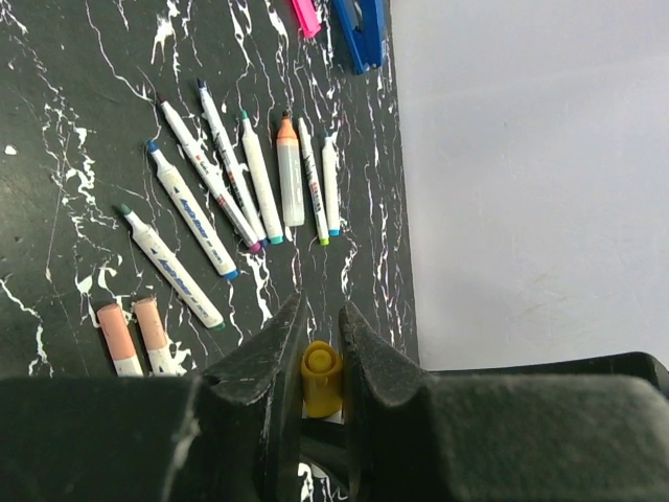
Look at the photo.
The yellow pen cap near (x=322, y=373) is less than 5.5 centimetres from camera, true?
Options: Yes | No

No

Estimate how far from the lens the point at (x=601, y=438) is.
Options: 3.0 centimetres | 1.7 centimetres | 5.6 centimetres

3.0 centimetres

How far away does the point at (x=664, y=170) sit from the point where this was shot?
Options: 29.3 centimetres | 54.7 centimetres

54.7 centimetres

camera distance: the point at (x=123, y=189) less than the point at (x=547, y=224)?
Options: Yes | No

Yes

